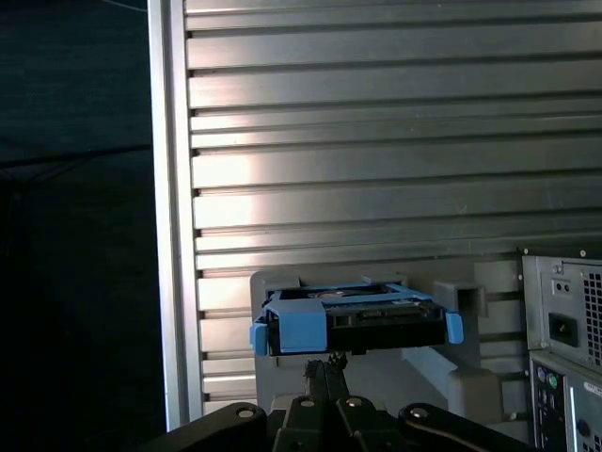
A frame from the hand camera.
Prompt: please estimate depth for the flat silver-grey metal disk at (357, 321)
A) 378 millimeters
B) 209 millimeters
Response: B

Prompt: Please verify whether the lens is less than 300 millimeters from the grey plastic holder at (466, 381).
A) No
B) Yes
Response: B

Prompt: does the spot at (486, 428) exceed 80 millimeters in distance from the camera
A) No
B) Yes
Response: B

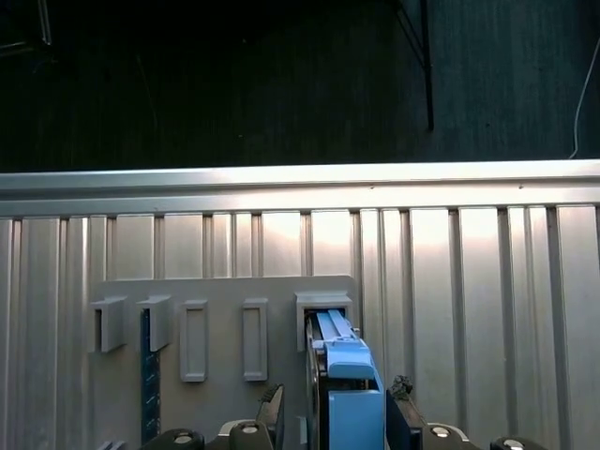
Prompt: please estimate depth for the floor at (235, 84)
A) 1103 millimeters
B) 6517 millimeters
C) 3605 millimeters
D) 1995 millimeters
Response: A

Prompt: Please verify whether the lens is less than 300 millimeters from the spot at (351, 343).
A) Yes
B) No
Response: A

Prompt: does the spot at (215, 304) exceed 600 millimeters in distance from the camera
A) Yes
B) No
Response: B

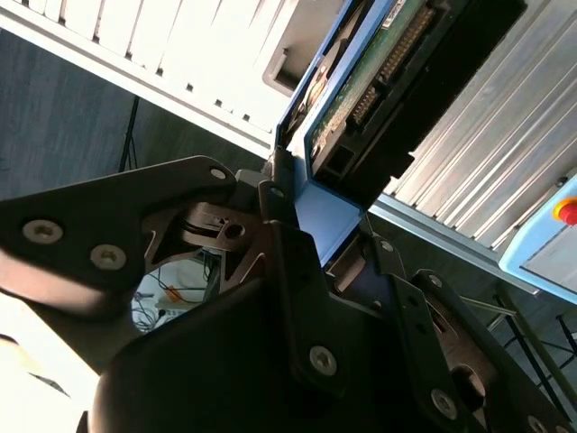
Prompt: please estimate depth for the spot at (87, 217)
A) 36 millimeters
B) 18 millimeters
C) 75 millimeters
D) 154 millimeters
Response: C

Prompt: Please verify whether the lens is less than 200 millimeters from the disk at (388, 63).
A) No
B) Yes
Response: B

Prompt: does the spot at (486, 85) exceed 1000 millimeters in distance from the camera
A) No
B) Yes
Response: A

